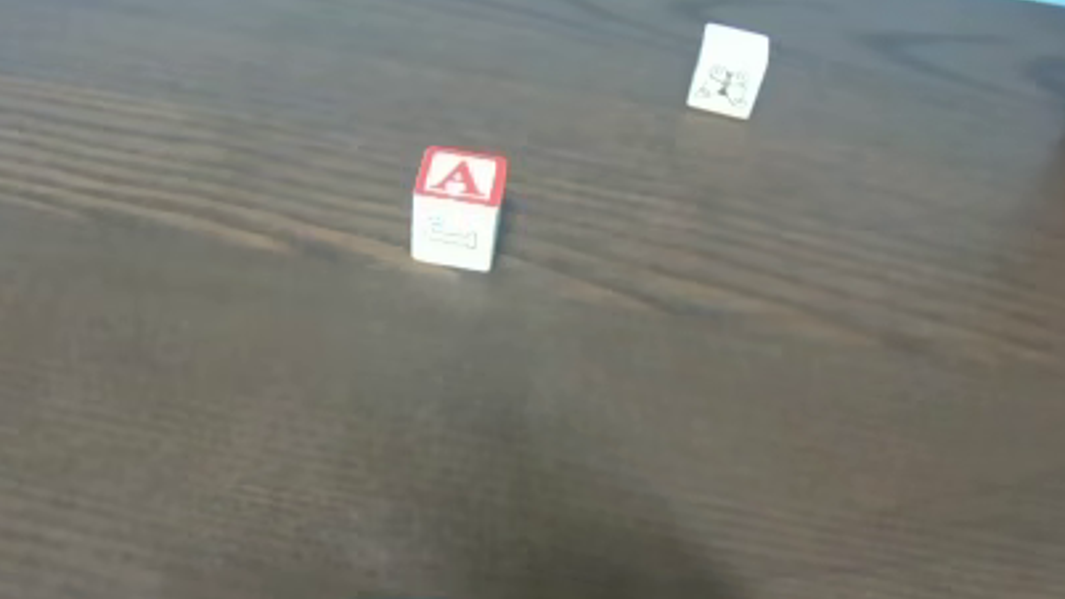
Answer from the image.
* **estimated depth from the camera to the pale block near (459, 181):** 297 millimeters
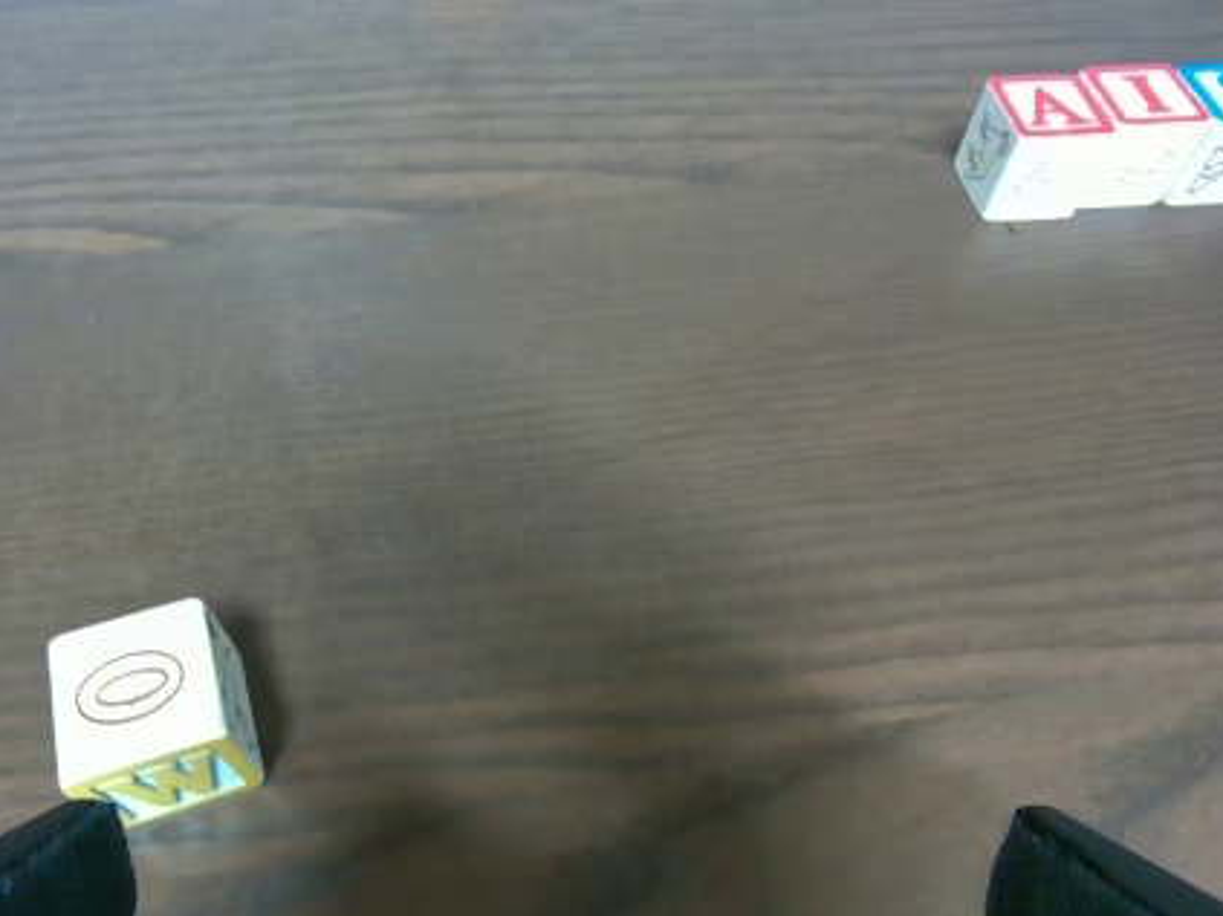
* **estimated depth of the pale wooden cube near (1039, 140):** 266 millimeters
